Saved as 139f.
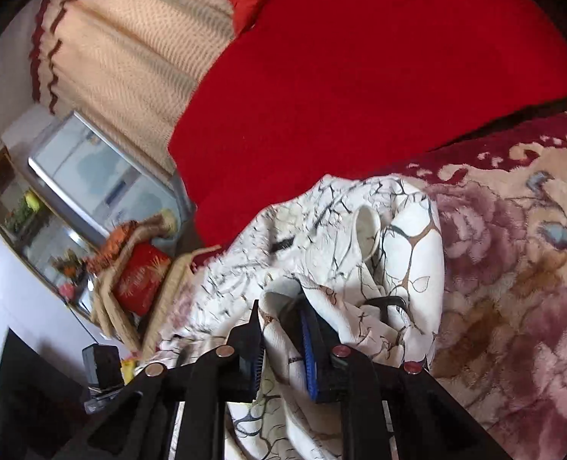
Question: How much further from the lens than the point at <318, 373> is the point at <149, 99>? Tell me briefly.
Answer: By about 869 mm.

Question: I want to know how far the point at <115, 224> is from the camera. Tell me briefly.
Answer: Close to 1128 mm.

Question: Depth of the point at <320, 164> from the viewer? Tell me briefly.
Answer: I'd estimate 448 mm.

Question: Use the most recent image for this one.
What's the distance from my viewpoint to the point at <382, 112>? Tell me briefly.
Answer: Approximately 333 mm.

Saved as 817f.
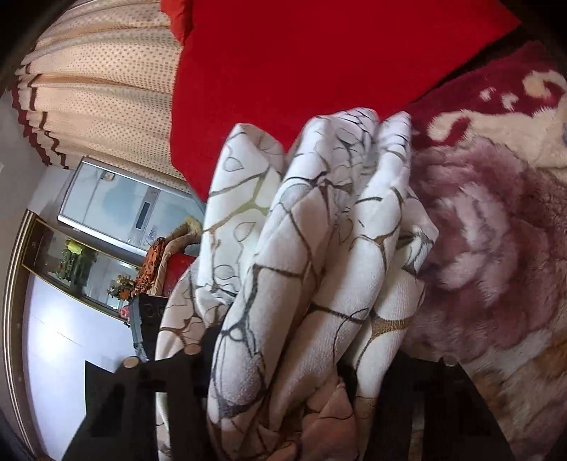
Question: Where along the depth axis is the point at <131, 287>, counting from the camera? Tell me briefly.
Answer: The point at <131, 287> sits about 1439 mm away.

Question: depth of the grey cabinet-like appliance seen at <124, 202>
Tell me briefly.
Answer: Its depth is about 1187 mm.

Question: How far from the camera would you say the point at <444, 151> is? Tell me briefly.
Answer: The point at <444, 151> sits about 120 mm away.

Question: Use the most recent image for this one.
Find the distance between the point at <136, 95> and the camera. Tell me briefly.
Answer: About 677 mm from the camera.

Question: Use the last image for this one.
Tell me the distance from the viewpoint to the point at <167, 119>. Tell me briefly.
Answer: Somewhere near 851 mm.

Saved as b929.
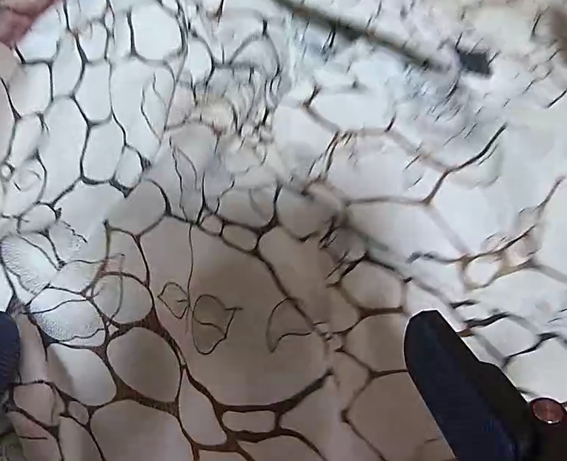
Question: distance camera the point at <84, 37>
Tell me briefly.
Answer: Its depth is about 177 mm.

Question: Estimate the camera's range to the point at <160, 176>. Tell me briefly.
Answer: It's about 147 mm away.

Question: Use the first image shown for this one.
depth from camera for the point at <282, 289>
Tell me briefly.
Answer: About 112 mm from the camera.

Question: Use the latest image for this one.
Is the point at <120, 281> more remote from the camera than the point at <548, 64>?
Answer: No.

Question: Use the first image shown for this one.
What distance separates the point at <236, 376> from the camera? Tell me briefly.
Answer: Around 67 mm.

